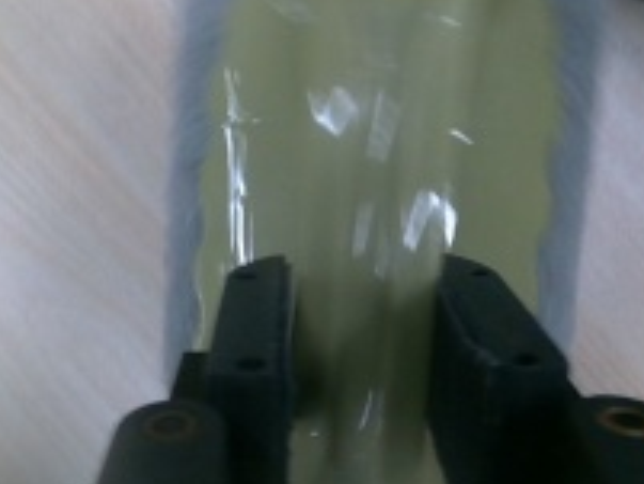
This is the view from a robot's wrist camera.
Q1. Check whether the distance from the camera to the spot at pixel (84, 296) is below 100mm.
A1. No.

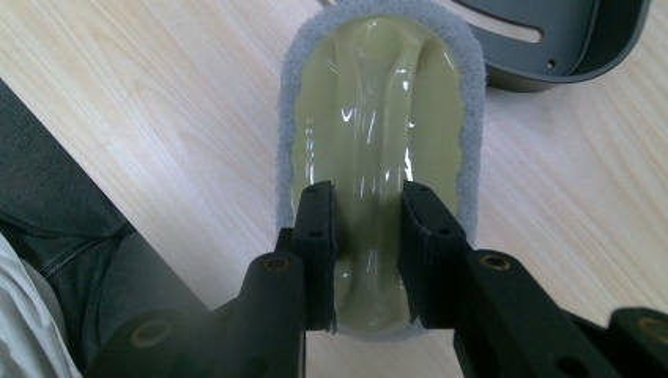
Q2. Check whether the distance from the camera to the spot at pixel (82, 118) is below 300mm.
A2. Yes.

